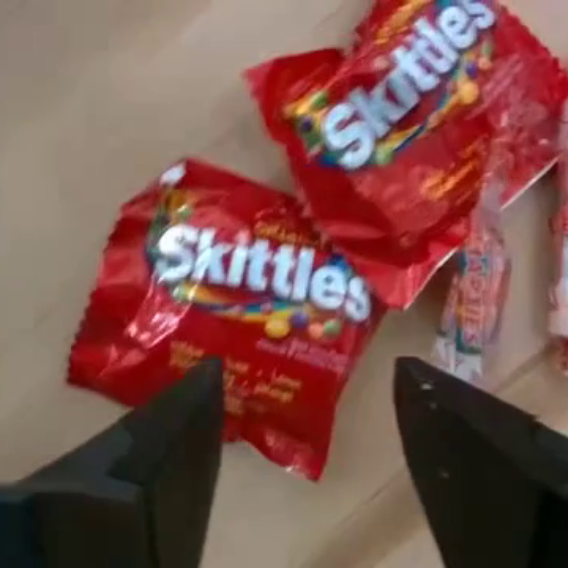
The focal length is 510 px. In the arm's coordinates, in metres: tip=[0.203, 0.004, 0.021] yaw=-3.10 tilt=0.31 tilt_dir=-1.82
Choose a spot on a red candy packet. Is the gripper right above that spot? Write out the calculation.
Red candy packet: pixel (226, 284)
Going straight down, the gripper lands at: (299, 361)
Error right in the image ≈ -0.017 m
Error up in the image ≈ 0.020 m
Image right, in the arm's axes = (cos(yaw), sin(yaw)) = (cos(-3.10), sin(-3.10)) = (-0.999, -0.042)
Image up, in the arm's axes = (-sin(yaw), cos(yaw)) = (0.042, -0.999)
Move = error right × image right + error up × image up = -0.017 × (-0.999, -0.042) + 0.020 × (0.042, -0.999) = (0.018, -0.019) m
Goal = tip + move = (0.203, 0.004) + (0.018, -0.019) = (0.221, -0.015) m
Distance to move = √(0.018² + (-0.019)²) = 0.026 m
Lined up (within 0.02 m)? 0.026 ≥ 0.02, so no
